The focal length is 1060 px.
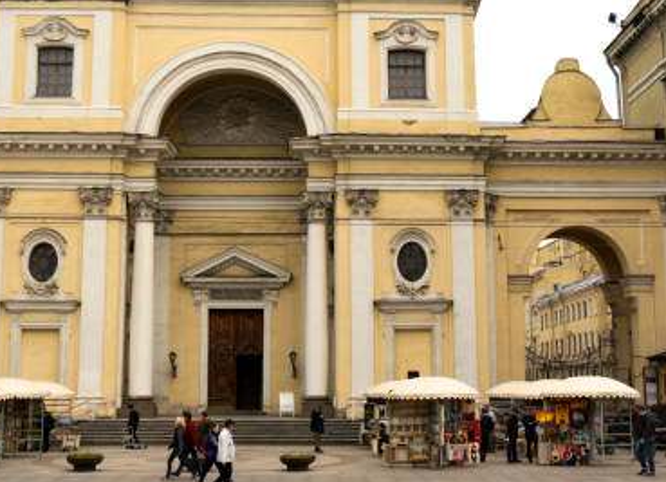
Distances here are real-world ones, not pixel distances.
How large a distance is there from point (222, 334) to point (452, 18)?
1475 cm

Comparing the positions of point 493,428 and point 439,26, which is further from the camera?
point 439,26

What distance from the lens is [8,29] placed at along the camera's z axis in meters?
37.9

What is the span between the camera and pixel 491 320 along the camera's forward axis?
38.8m

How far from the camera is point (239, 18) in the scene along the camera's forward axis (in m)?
38.8

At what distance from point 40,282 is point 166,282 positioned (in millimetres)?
5391

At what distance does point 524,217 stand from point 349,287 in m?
7.82

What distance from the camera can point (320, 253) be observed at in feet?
124

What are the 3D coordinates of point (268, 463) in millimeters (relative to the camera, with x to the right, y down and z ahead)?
(-1734, 5910, 28580)

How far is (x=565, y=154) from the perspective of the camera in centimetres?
3983

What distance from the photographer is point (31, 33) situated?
37.9 meters

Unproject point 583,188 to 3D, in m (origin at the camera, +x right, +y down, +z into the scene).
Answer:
(9.49, -1.99, 40.20)

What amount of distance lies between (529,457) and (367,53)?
15.9m

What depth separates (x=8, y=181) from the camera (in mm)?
37158

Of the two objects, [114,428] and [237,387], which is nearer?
[114,428]

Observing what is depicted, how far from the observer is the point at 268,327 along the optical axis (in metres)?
40.8

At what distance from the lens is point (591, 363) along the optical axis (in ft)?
238

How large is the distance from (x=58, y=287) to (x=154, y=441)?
6.48 metres

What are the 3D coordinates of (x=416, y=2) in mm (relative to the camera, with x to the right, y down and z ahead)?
(3034, -8706, 38495)

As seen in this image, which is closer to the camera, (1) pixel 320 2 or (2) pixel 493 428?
(2) pixel 493 428

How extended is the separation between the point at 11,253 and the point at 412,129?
14770 mm
